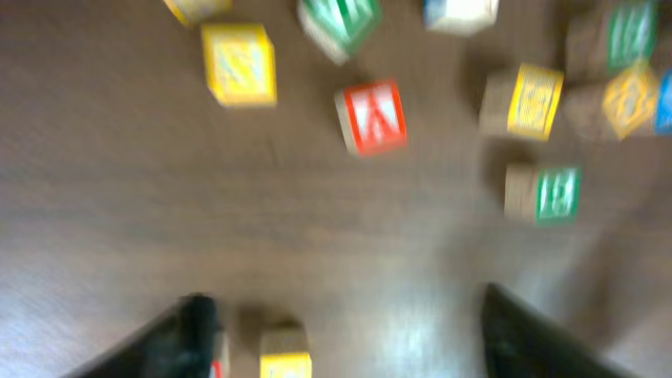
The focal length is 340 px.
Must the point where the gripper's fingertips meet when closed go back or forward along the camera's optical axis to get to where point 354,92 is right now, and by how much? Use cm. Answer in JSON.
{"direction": "forward", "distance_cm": 8.6}

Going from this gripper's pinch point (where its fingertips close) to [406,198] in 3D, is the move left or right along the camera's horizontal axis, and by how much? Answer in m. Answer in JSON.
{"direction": "right", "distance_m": 0.048}

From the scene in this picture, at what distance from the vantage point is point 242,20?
0.632 ft

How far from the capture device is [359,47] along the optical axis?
0.206 metres

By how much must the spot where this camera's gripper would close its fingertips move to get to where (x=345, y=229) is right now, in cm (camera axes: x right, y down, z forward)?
(0.7, -0.7, 13.0)

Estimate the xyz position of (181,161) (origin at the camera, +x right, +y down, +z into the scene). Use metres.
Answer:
(-0.092, -0.017, 0.201)

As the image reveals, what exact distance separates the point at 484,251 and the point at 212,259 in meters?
0.188

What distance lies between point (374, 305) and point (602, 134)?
0.201m

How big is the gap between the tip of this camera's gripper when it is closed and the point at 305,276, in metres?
0.135

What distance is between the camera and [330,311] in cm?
23.4

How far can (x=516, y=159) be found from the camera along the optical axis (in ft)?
0.776

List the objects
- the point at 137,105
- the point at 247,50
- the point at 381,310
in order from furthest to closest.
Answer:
the point at 381,310 → the point at 137,105 → the point at 247,50

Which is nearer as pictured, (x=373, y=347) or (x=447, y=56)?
(x=447, y=56)

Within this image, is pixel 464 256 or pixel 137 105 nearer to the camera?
pixel 137 105

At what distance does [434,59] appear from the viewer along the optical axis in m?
0.215

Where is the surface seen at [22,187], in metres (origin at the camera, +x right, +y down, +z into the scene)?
(-0.177, -0.001, 0.189)

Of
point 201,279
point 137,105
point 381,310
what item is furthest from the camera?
point 381,310

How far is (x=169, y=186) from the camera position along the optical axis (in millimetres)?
202

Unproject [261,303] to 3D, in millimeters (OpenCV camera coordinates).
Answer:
(-50, 76, 225)

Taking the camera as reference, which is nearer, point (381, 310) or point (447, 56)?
point (447, 56)

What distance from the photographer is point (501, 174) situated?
0.778 feet

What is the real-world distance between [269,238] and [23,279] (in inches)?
5.66

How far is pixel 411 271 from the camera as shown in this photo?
23.9 cm

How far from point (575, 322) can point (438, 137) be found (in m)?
0.196

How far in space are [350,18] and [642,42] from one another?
0.179 metres

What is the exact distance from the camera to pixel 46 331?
206 millimetres

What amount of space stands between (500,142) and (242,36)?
0.177 metres
